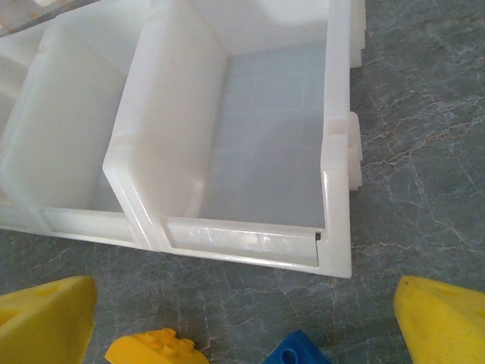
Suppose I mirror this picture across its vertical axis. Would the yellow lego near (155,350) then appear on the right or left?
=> Right
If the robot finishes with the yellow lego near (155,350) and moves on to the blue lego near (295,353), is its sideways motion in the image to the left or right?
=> Right
